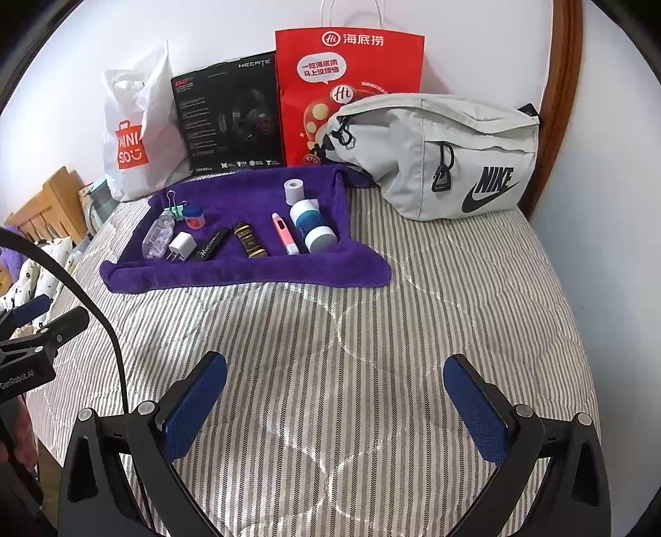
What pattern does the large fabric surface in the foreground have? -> It has thin stripes, with curved quilting lines stitched across it.
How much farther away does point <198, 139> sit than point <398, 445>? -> Roughly 212 mm.
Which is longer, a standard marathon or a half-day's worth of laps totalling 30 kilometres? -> A standard marathon is longer, at about 42.2 kilometres.
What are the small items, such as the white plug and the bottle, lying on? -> They are lying on a purple cloth spread over a bed or mattress.
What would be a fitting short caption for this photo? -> Bags and small items on a bed
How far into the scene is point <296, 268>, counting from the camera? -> Roughly 266 mm.
